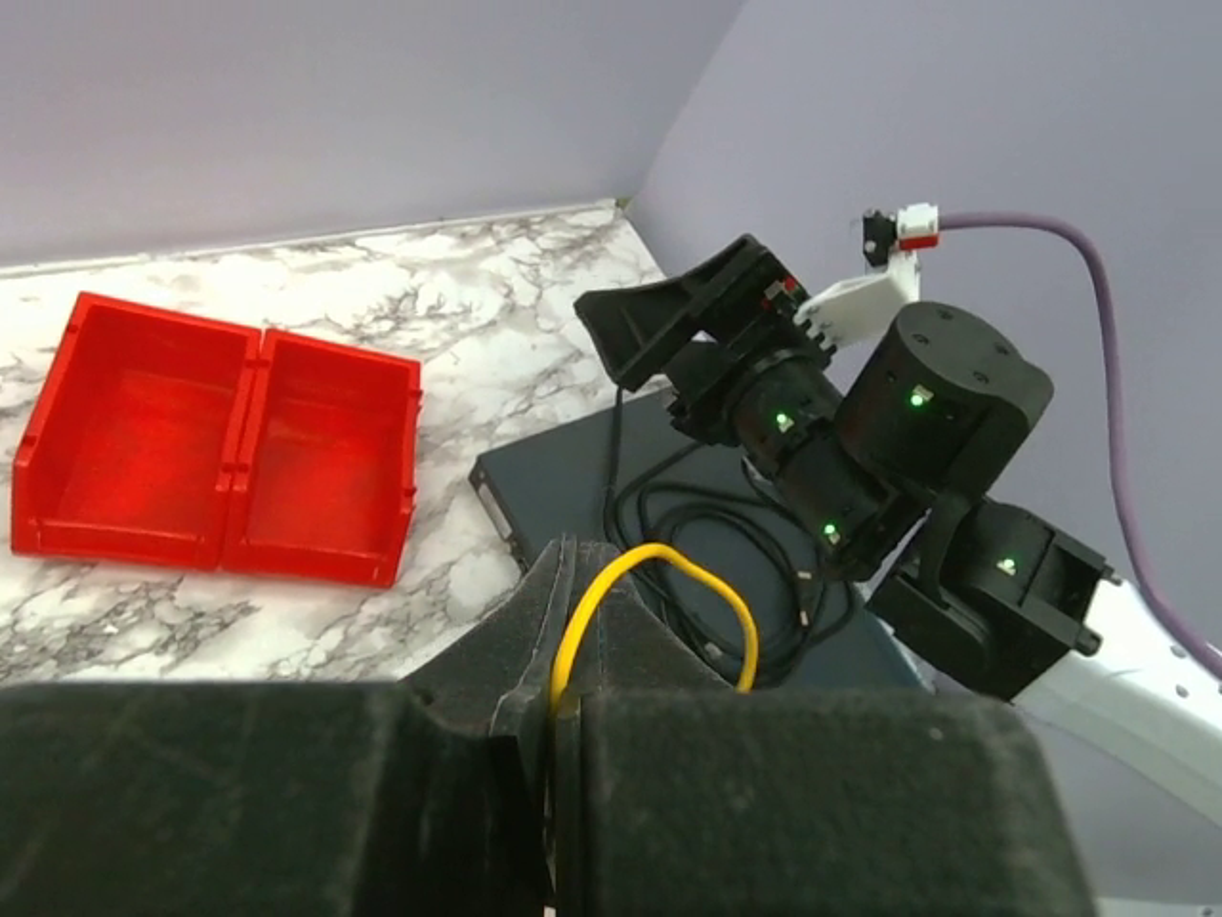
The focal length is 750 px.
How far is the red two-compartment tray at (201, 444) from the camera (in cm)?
55.6
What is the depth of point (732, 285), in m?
0.363
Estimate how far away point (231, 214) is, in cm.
66.3
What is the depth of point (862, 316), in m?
0.390
